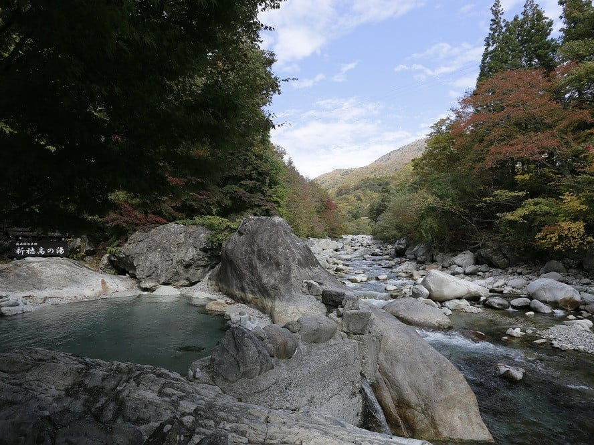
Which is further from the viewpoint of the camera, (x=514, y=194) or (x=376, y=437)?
(x=514, y=194)

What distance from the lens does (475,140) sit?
622 inches

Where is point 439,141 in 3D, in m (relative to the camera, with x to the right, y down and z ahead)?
(8.87, -5.06, 18.72)

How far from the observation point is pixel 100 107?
2408 mm

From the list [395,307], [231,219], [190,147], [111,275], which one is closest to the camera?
[190,147]

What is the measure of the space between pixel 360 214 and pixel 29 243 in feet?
170

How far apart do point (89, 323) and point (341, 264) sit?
13995 mm

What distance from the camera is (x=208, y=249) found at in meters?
12.3

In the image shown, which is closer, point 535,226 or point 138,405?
point 138,405

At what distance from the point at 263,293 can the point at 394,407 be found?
4650mm

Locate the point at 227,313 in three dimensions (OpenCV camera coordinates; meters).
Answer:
(-1.95, 2.53, 8.20)

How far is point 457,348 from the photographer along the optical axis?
6739 millimetres

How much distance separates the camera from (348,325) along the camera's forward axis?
480cm

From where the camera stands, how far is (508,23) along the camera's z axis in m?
20.4

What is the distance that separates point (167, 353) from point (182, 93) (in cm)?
527

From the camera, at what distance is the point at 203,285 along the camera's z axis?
37.7ft

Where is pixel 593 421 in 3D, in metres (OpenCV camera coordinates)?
(4.25, 2.86, 4.36)

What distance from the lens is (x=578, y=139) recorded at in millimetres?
12105

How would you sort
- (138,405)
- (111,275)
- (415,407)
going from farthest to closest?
1. (111,275)
2. (415,407)
3. (138,405)

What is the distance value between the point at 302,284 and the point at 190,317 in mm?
3287

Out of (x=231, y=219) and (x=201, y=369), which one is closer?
(x=201, y=369)

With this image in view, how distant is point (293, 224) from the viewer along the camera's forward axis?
20.2 metres

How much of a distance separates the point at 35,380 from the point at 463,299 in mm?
10906
